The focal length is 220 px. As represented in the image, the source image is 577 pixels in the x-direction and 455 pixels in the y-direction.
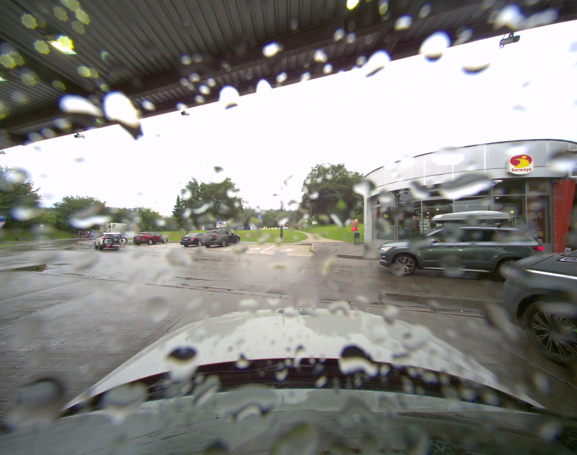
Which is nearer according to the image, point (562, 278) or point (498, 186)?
point (562, 278)

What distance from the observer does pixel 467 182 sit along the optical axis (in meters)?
11.2

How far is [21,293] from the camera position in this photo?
5461 millimetres

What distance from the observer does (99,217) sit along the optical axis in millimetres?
60898

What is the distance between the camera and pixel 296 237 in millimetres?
25434

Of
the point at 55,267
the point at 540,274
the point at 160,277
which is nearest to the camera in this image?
the point at 540,274

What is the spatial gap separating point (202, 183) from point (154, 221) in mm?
36249

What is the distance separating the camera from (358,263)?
9.01 metres

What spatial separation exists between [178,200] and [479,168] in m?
50.6

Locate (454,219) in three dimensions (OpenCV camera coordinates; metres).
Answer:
(5.32, -0.24, 6.83)

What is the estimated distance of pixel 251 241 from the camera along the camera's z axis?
2525 centimetres

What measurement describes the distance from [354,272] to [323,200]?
126 ft

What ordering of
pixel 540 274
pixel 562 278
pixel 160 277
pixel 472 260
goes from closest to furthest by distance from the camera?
pixel 562 278
pixel 540 274
pixel 472 260
pixel 160 277

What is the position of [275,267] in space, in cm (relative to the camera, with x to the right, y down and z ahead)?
(-49, 156, 857)

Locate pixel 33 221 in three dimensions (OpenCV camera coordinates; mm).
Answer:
(-48693, -1214, 42651)

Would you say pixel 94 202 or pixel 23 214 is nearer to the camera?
pixel 23 214

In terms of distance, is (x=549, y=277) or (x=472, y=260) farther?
(x=472, y=260)

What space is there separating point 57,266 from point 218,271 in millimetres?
7787

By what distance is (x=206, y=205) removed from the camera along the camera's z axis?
50.6m

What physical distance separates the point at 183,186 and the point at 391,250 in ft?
197

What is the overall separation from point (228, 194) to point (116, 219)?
55.3 m

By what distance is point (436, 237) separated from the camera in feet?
21.5

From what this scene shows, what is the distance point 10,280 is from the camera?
6.94 m
